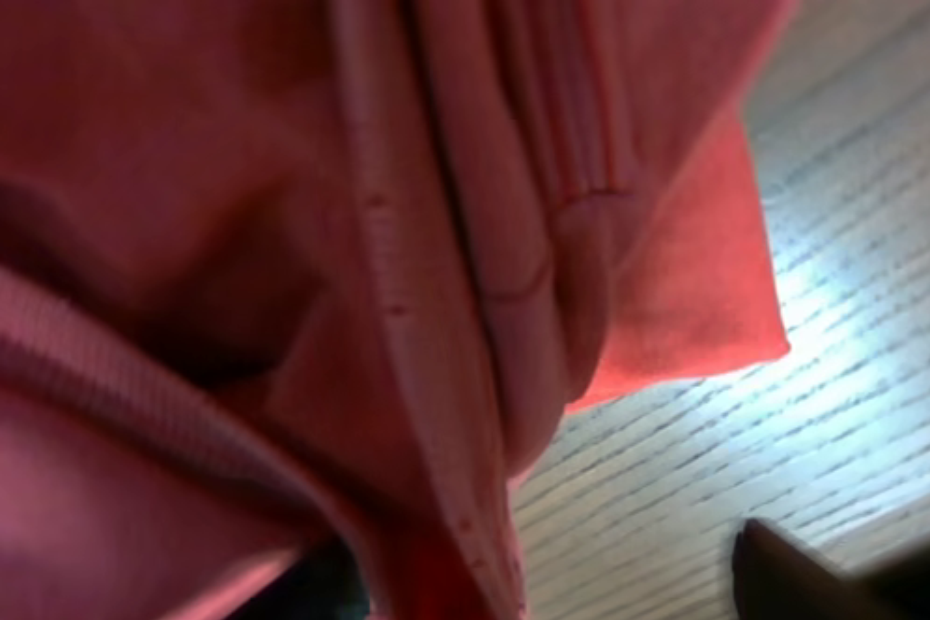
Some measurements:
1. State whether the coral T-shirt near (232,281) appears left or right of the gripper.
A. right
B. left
B
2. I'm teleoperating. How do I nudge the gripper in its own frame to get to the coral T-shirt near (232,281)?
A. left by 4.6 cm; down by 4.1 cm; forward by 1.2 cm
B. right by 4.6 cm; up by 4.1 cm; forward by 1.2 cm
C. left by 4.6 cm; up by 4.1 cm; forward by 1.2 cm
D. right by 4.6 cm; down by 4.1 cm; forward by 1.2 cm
C
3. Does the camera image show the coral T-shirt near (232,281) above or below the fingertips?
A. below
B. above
B
